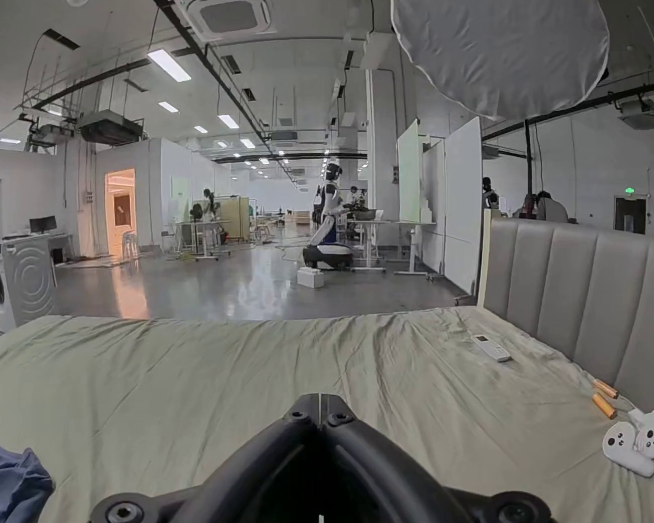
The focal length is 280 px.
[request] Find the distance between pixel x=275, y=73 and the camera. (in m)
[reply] 6.18 m.
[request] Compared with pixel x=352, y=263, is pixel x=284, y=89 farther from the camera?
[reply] Yes.
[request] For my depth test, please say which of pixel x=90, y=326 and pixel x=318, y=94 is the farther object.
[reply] Pixel x=318, y=94.
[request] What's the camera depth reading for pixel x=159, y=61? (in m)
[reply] 3.19 m.
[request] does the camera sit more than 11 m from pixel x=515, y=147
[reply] No.
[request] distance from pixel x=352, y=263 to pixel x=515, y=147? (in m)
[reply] 7.05 m.
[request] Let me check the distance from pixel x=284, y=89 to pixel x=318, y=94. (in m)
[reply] 0.93 m.
